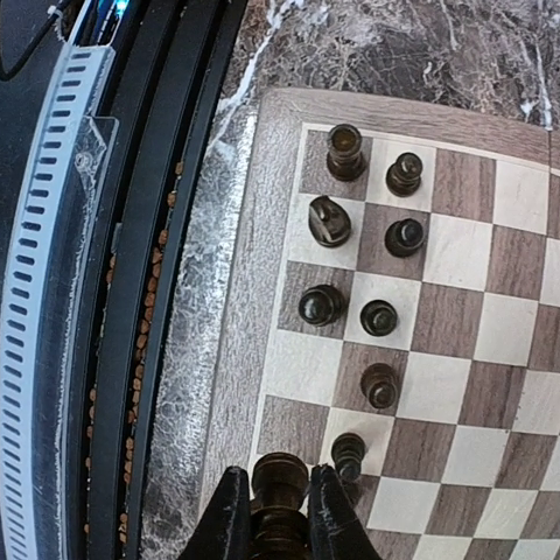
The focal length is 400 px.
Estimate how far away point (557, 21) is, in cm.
17.5
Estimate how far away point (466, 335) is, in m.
0.162
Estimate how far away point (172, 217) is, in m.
0.211
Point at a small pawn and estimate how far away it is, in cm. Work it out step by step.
Position in the image: (403, 174)
Endpoints: (389, 166), (420, 182)
Size in pixels = sqrt((420 - 389)^2 + (182 - 166)^2) = 35 px
Physical size: about 1.3 cm
Distance from the camera = focal length * physical size / size in pixels = 400 * 1.3 / 35 = 14.9 cm
